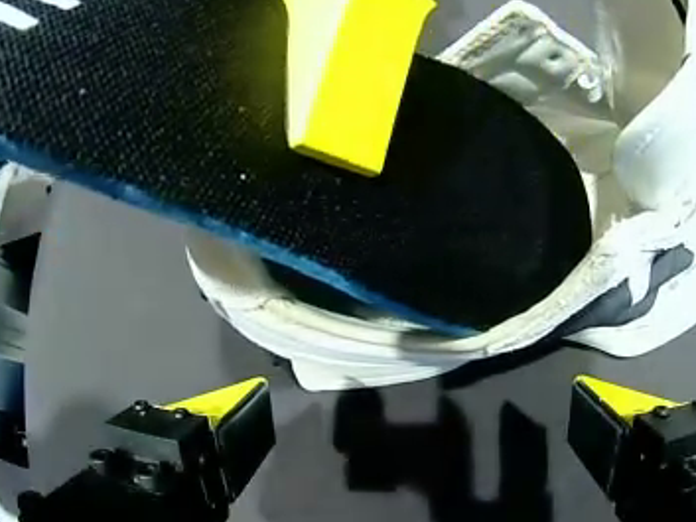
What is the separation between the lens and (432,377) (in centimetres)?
18.7

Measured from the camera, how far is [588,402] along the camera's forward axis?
3.46 inches

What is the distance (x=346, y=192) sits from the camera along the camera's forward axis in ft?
0.243

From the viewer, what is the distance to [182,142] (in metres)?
0.055

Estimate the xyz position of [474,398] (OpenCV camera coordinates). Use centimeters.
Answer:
(5.6, 6.4, 17.9)

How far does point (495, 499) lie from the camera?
0.160 meters

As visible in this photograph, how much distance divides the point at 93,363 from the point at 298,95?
24.8 cm

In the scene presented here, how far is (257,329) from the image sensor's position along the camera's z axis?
0.397ft

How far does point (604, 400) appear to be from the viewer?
82 mm

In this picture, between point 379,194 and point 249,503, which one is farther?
point 249,503

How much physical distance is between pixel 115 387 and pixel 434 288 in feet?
0.736

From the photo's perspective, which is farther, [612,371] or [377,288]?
[612,371]

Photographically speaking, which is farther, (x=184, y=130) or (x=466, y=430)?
(x=466, y=430)

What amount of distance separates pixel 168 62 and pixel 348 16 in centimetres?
3.0

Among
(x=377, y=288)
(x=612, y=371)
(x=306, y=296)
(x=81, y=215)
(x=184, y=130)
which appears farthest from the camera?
(x=81, y=215)

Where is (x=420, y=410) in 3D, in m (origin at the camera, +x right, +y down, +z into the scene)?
(0.032, 0.070, 0.182)

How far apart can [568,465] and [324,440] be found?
0.115 meters

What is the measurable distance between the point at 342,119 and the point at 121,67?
0.037 m

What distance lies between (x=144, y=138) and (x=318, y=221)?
3.2 centimetres

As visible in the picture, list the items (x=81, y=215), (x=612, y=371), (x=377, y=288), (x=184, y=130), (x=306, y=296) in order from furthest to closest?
(x=81, y=215) → (x=612, y=371) → (x=306, y=296) → (x=377, y=288) → (x=184, y=130)

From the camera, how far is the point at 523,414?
0.171 metres

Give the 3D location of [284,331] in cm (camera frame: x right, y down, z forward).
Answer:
(-1.8, 2.0, 11.8)

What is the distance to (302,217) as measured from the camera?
0.069 meters
